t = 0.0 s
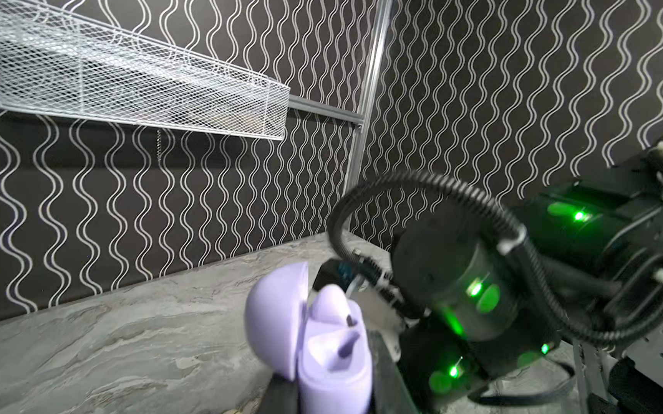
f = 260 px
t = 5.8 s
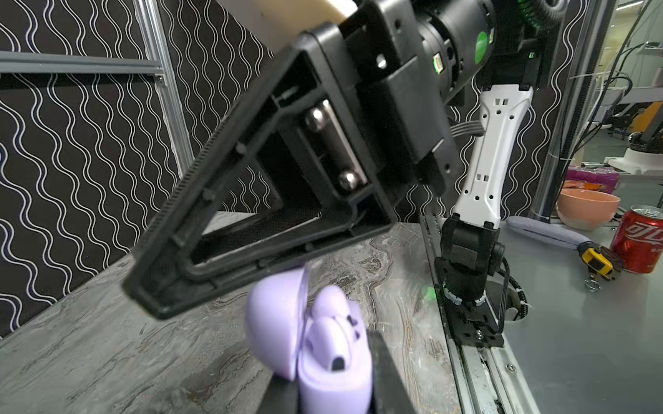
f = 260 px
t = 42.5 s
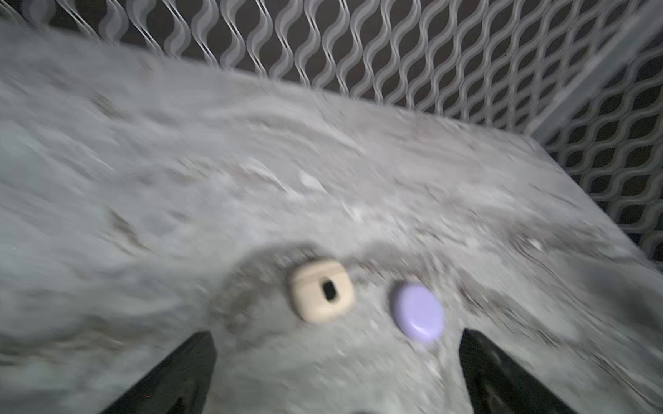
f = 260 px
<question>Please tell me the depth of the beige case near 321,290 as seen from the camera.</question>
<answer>From the lens, the beige case near 321,290 is about 21.9 centimeters away.</answer>
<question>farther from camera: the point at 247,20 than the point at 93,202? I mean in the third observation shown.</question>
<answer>yes</answer>
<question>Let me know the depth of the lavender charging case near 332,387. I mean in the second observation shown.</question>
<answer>The z-distance from the camera to the lavender charging case near 332,387 is 6.5 centimeters.</answer>
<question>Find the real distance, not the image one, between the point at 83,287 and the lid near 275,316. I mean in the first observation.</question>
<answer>The segment joining the point at 83,287 and the lid near 275,316 has a length of 62.1 centimeters.</answer>
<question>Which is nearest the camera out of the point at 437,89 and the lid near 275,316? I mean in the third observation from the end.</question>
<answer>Of the point at 437,89 and the lid near 275,316, the lower depth value goes to the lid near 275,316.</answer>
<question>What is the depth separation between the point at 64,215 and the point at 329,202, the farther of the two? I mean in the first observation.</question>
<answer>The depth of the point at 329,202 exceeds that of the point at 64,215 by 52.5 centimeters.</answer>
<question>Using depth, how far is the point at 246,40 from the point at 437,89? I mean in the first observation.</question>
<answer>The 3D distance between the point at 246,40 and the point at 437,89 comes to 55.4 centimeters.</answer>
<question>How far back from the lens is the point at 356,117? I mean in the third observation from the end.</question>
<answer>The point at 356,117 appears at a camera distance of 91.3 centimeters.</answer>
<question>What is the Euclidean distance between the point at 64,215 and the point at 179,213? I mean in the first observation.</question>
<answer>Straight-line distance, the point at 64,215 to the point at 179,213: 17.7 centimeters.</answer>
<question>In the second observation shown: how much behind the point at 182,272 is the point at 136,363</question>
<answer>The range offset of the point at 136,363 beyond the point at 182,272 is 31.7 centimeters.</answer>
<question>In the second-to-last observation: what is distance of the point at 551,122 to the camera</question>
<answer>The point at 551,122 lies at roughly 57.9 centimeters from the camera.</answer>
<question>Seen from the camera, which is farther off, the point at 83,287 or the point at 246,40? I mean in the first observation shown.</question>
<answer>Seen from the camera, of the point at 83,287 and the point at 246,40 the further one is the point at 246,40.</answer>
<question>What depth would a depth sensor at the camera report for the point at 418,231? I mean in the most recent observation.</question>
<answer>The image puts the point at 418,231 at a depth of 32.9 centimeters.</answer>
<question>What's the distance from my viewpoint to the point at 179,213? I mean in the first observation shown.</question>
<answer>The z-distance from the camera to the point at 179,213 is 58.7 centimeters.</answer>
